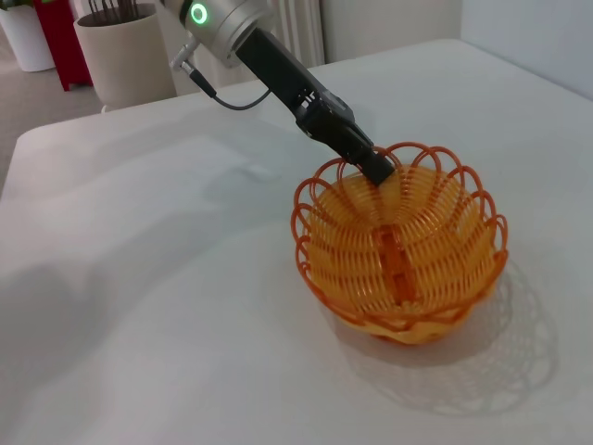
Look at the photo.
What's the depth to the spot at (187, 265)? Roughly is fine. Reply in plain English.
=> In camera coordinates, the spot at (187, 265) has a depth of 403 millimetres.
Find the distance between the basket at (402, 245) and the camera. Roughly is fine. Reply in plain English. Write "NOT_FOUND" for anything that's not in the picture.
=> The depth at the basket at (402, 245) is 376 millimetres.
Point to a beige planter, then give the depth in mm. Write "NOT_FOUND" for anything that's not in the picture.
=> (117, 46), 1709 millimetres
